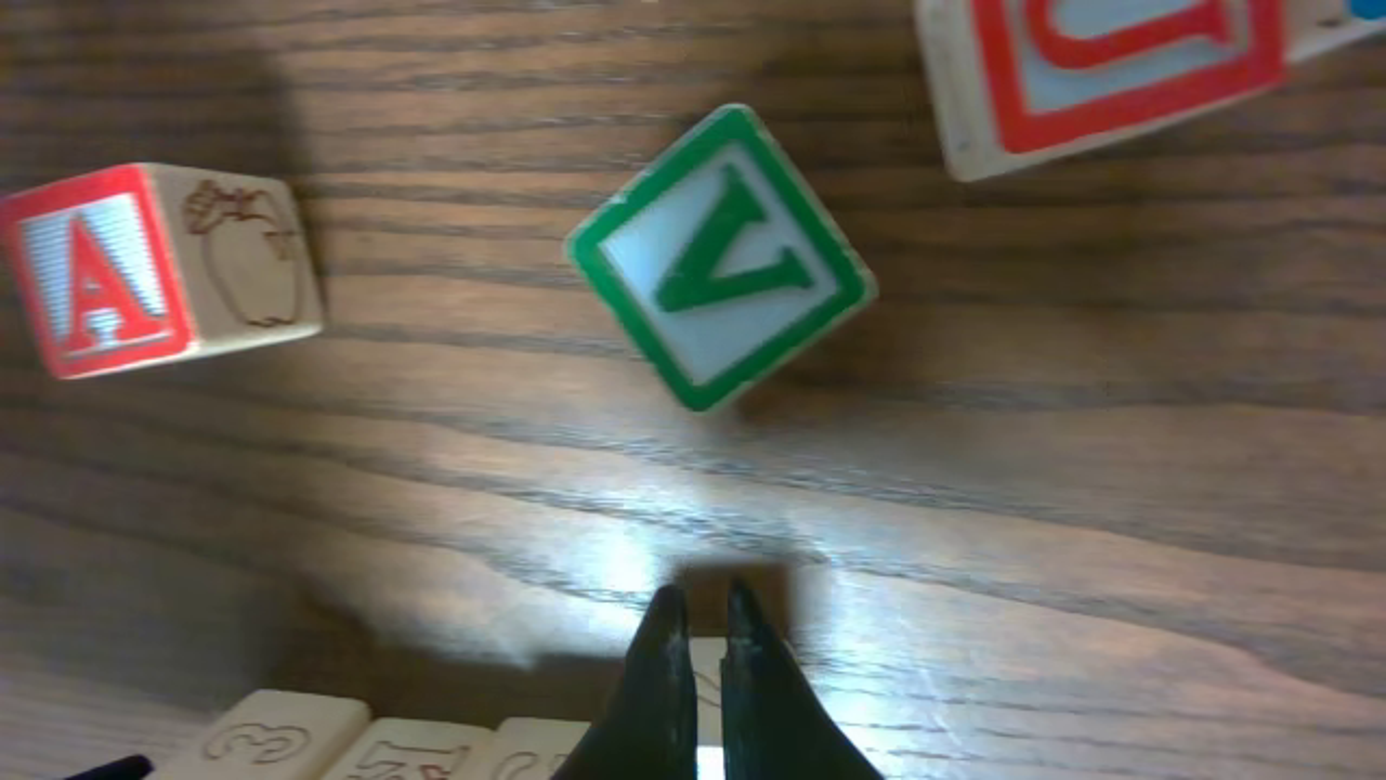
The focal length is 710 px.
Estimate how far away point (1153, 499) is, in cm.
11.3
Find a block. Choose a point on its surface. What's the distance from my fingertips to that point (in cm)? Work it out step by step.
Where the fingertips would meet: pixel (684, 644), depth ~ 9.5 cm
Block: pixel (720, 263), depth ~ 8.9 cm
Ahead = object depth - fingertip depth = 8.9 - 9.5 = -0.6 cm
Right of the fingertips ~ 0.5 cm
Down from the fingertips ~ -5.0 cm
Straight-line distance = sqrt(ahead**2 + right**2 + down**2) = sqrt((-0.6)**2 + 0.5**2 + (-5.0)**2) = 5.1 cm
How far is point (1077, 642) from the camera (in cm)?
11.9
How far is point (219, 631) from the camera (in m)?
0.15
